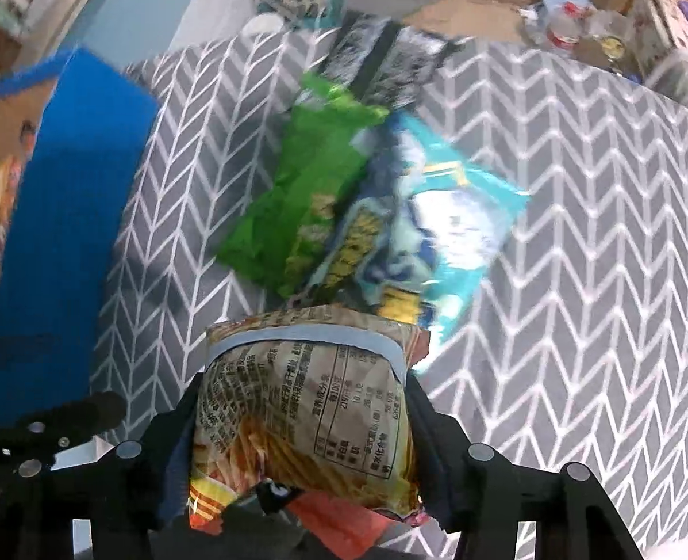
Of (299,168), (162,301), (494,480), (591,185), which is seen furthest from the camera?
(162,301)

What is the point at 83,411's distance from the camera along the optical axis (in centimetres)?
11.2

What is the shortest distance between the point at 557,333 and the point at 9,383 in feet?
1.278

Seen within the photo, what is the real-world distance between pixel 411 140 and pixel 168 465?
0.195 meters

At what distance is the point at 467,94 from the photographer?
8.85 inches

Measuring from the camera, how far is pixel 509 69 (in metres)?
0.220

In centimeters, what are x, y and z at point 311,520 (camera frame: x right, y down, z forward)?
(-1.7, 15.3, 18.9)

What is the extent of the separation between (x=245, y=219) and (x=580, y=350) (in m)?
0.232

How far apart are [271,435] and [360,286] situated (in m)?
0.123

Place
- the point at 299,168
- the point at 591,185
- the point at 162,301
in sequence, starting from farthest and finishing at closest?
the point at 162,301, the point at 591,185, the point at 299,168

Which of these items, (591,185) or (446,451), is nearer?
(446,451)

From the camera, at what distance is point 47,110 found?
16.0 centimetres

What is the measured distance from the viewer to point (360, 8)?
1032 millimetres

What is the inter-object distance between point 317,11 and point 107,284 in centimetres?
115.5

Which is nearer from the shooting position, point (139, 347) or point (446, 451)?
point (446, 451)

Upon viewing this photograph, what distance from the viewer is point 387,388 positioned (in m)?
0.086

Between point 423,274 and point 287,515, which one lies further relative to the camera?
point 287,515

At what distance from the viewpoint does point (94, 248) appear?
0.246m

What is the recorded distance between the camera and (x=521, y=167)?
0.214 metres

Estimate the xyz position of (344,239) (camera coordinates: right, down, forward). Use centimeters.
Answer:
(0.0, -2.1, 18.7)

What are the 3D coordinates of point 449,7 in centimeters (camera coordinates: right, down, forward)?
(41.6, -98.7, 97.6)

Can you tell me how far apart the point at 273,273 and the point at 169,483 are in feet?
0.513

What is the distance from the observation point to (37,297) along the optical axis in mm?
191
